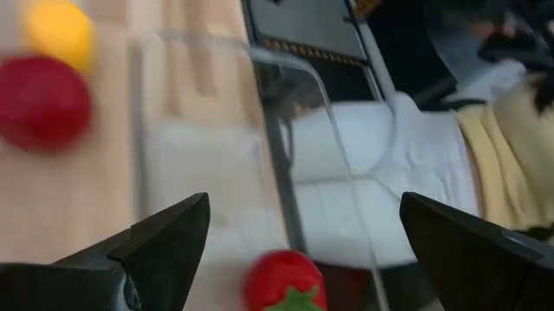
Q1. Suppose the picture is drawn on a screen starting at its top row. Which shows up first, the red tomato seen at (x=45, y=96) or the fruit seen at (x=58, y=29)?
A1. the fruit

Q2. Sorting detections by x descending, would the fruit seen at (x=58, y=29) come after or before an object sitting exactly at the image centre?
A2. after

